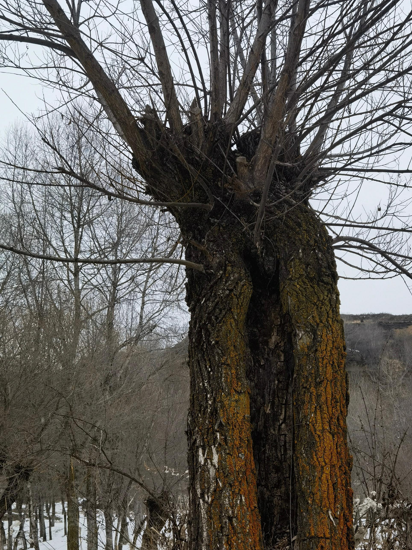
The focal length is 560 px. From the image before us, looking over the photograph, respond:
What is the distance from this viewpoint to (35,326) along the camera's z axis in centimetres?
1353

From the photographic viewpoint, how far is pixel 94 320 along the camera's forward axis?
1603 centimetres

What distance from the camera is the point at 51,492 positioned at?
19579 mm

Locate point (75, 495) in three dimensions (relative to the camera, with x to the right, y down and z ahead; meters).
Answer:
(-2.71, 4.61, 11.89)

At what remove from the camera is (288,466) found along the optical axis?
3028 mm

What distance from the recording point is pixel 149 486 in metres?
14.5

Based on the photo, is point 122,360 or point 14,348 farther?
point 122,360

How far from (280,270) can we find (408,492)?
221 inches

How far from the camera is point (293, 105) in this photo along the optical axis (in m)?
3.19

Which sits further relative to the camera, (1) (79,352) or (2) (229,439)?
(1) (79,352)

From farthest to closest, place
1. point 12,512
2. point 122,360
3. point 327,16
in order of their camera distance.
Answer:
point 12,512
point 122,360
point 327,16

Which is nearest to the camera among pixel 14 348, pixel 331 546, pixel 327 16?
pixel 331 546

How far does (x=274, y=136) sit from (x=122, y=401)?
40.2 feet

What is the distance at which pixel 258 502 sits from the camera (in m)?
3.04

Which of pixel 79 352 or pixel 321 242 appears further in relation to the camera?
pixel 79 352

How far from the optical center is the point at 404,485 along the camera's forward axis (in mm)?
8089

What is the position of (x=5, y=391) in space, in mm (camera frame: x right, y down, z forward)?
(-4123, 2403, 11867)

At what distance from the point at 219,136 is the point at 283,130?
0.46 m

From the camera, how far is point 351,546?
109 inches

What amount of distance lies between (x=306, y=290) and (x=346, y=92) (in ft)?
4.41

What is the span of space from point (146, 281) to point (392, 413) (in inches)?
398

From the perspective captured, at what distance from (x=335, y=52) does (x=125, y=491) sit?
8.76 meters

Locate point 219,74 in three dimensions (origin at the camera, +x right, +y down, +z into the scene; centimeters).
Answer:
(10, -134, 374)
